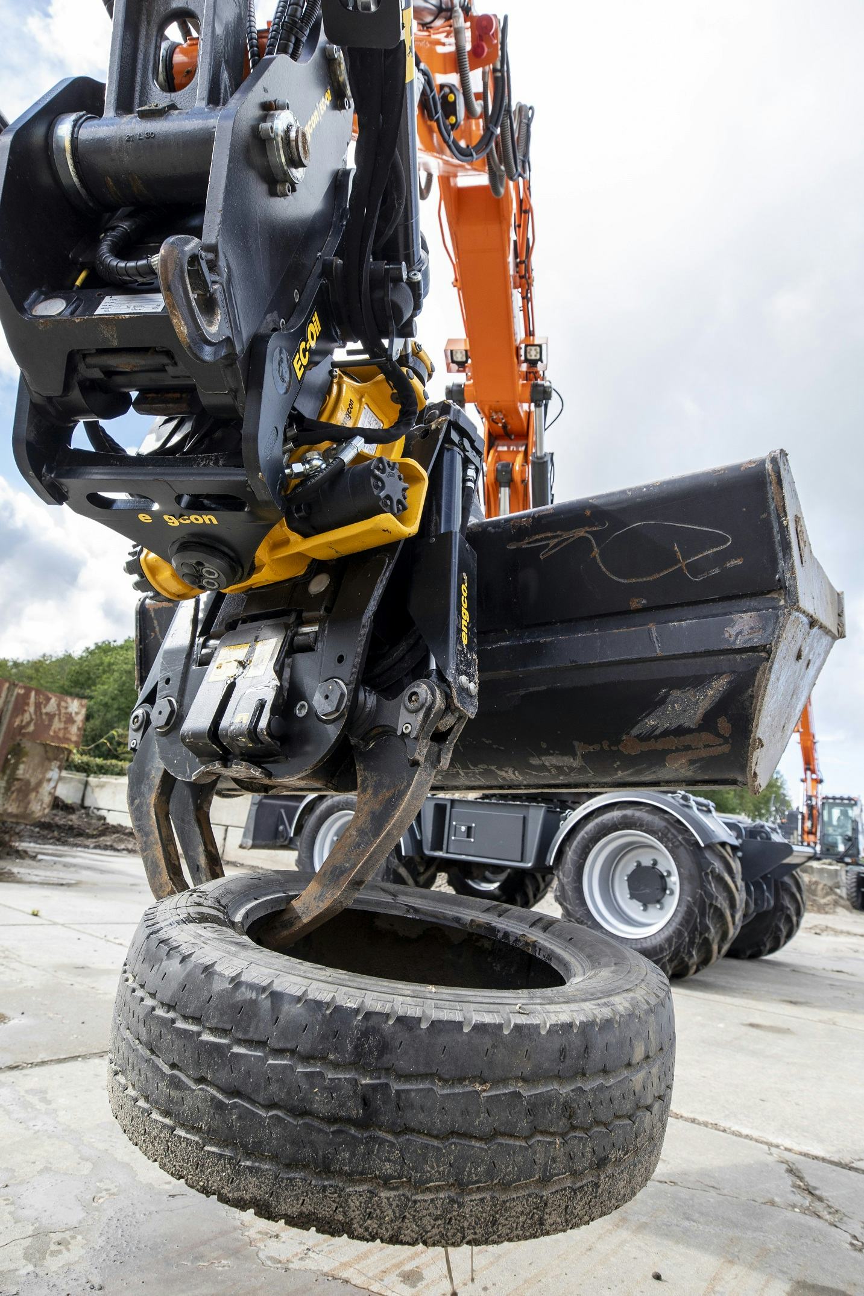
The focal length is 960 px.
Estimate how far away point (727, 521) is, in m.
2.202
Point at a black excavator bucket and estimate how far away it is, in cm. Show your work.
Pixel: (647, 638)
Edge pixels: (437, 782), (810, 552)
Span in the image = √((810 - 437)² + (782 - 552)²) = 438 px
Real span ≈ 104.8 cm
Distance = focal length · real span / span in the image = 960 · 104.8 / 438 = 229.7 cm
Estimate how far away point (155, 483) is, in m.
1.902
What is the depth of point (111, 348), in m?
1.807
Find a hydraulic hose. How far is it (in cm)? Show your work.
Pixel: (491, 121)
Edge pixels: (454, 156), (504, 18)
Span in the image = √((504 - 454)² + (156 - 18)²) = 147 px
Real span ≈ 59.7 cm
Distance = focal length · real span / span in the image = 960 · 59.7 / 147 = 389.9 cm
